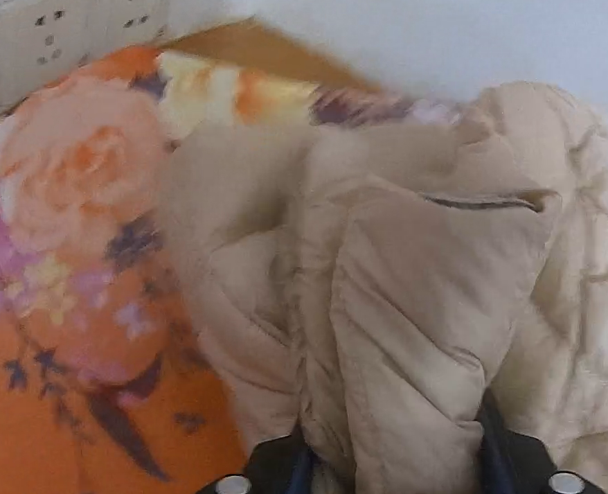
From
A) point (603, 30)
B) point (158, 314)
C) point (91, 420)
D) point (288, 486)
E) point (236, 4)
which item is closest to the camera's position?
point (288, 486)

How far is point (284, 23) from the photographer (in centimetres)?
43.3

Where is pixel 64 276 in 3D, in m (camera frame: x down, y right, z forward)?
(0.010, -0.118, 0.186)

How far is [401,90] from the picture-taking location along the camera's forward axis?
0.421 metres

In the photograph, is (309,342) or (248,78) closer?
(309,342)

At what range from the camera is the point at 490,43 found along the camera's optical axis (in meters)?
0.351

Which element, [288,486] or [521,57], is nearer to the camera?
[288,486]

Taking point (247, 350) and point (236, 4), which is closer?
point (247, 350)

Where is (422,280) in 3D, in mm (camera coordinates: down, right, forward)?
(7, 26, 91)

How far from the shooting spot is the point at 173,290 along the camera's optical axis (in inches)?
7.91

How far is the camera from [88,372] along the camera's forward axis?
0.530 ft

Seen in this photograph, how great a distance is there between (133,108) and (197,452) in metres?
0.209

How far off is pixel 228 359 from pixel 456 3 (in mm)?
381

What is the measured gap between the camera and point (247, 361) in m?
0.120

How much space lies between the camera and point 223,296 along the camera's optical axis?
0.128m

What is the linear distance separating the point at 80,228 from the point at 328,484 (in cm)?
18.2

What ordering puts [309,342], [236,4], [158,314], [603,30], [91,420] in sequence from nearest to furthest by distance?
[309,342] < [91,420] < [158,314] < [603,30] < [236,4]

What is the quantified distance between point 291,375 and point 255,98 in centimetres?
24.8

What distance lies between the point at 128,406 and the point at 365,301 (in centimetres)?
12.0

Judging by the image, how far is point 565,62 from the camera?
322mm

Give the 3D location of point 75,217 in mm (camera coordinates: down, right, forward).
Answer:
(-19, -124, 207)

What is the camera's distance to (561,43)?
1.032 ft

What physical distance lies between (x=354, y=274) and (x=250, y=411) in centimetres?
5.3
